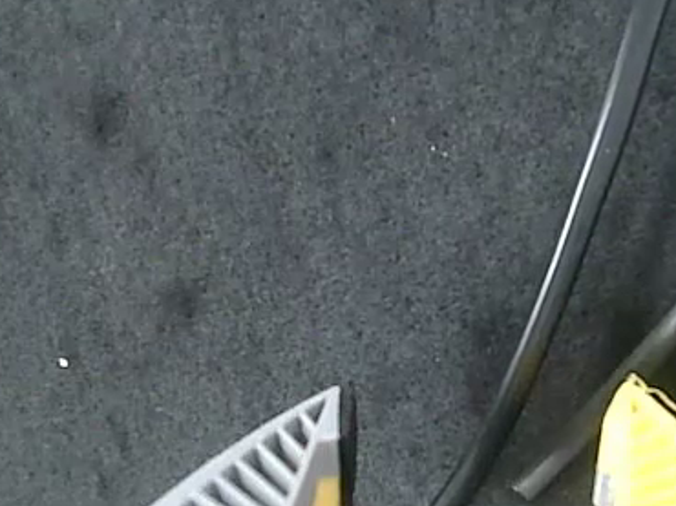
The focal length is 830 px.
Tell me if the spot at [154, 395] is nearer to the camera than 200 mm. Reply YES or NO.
YES
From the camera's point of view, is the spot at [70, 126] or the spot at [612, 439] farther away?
spot at [70, 126]
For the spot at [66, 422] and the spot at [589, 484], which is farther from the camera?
spot at [66, 422]
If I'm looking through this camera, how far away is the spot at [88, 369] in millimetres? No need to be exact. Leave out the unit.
176
